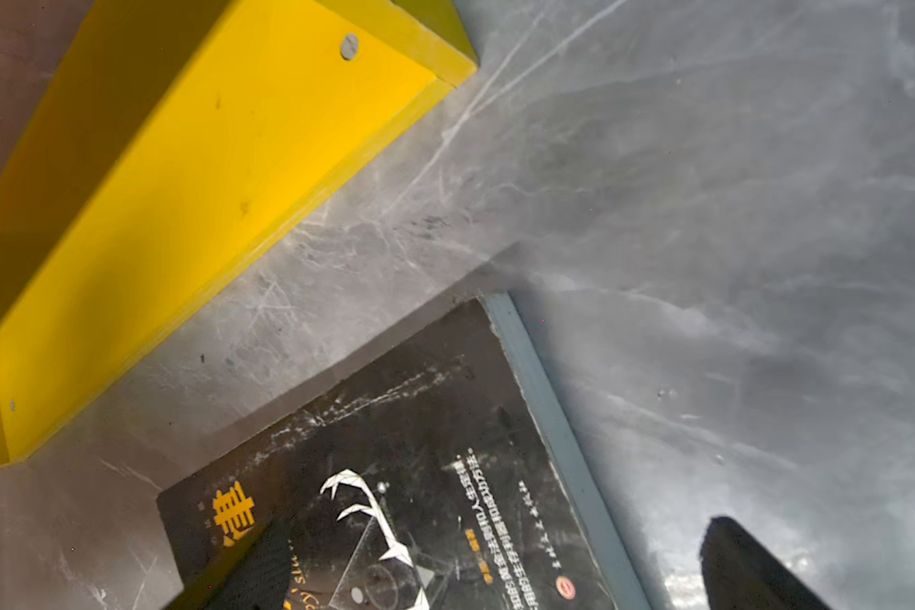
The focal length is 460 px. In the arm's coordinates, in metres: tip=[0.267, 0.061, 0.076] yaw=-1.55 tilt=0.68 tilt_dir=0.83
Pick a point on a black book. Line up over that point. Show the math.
Black book: at (465, 589)
Going straight down, the gripper lands at: (586, 442)
Error right in the image ≈ -0.040 m
Error up in the image ≈ -0.052 m
Image right, in the arm's axes = (cos(yaw), sin(yaw)) = (cos(-1.55), sin(-1.55)) = (0.021, -1.000)
Image up, in the arm's axes = (-sin(yaw), cos(yaw)) = (1.000, 0.021)
Move = error right × image right + error up × image up = -0.040 × (0.021, -1.000) + (-0.052) × (1.000, 0.021) = (-0.053, 0.039) m
Target = tip + move = (0.267, 0.061) + (-0.053, 0.039) = (0.214, 0.100) m
Length of the move = √((-0.053)² + 0.039²) = 0.066 m
Lined up to begin with (within 0.02 m)? 0.066 ≥ 0.02, so no
